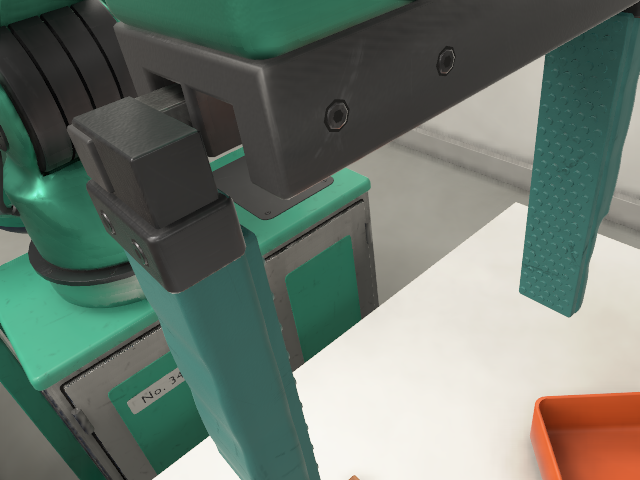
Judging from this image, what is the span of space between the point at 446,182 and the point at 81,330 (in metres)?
1.693

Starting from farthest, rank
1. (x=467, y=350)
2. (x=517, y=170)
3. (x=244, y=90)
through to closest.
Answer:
(x=517, y=170), (x=467, y=350), (x=244, y=90)

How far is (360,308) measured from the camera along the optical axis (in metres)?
0.711

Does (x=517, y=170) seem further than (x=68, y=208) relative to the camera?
Yes

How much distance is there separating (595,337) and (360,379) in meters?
0.219

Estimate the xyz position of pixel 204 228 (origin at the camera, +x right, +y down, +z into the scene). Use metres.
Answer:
(-0.017, -0.002, 0.079)

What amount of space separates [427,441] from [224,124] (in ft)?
1.312

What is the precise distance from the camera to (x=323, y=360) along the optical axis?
0.511 meters

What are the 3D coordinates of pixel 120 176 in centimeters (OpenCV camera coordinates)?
(-2.9, -0.9, 7.8)

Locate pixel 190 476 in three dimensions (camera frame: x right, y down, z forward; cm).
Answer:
(-10.6, 19.4, 43.6)

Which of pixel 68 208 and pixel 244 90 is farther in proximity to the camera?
pixel 68 208

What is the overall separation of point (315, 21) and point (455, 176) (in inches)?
80.10

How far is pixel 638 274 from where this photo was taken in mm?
540

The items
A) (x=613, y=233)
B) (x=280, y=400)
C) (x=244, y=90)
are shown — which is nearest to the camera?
(x=244, y=90)

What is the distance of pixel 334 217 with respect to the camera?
1.992 ft

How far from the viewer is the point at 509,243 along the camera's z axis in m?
0.607

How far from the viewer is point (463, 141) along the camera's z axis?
2037mm

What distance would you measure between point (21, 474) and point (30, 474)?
2.4 cm

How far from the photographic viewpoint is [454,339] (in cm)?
50.8

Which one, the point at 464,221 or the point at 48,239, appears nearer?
the point at 48,239

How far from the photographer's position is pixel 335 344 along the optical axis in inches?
20.68

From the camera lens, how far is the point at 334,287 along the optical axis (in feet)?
2.144

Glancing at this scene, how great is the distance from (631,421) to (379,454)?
0.194 meters
